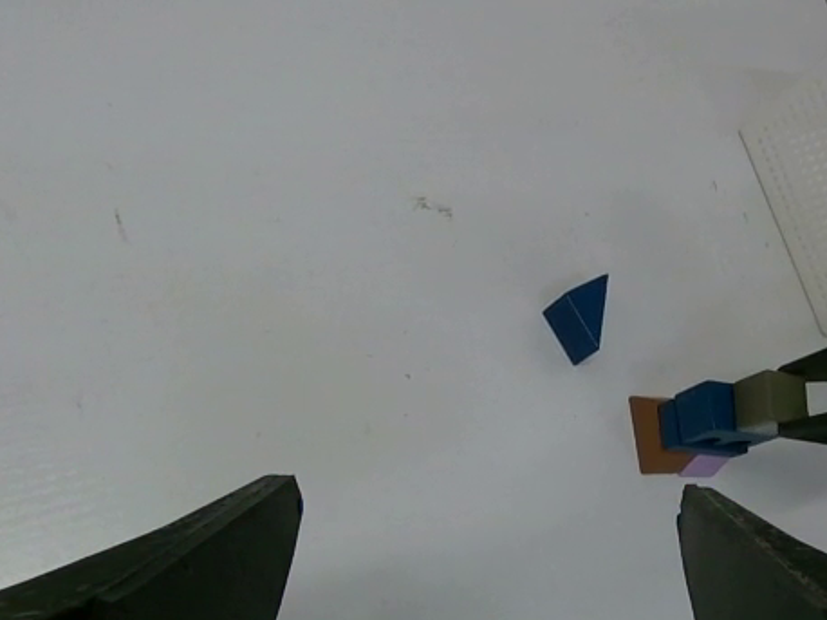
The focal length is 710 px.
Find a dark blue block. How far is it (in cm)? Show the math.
Pixel: (575, 317)
Edge pixels: (571, 289), (600, 337)
Apparent span = √((600 − 571)² + (337 − 289)²) = 56 px
True span ≈ 3.4 cm
Distance from the camera = focal length × true span ÷ apparent span = 710 × 3.4 ÷ 56 = 43.1 cm
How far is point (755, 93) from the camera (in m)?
0.646
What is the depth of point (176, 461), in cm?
32.8
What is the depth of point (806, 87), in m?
0.551
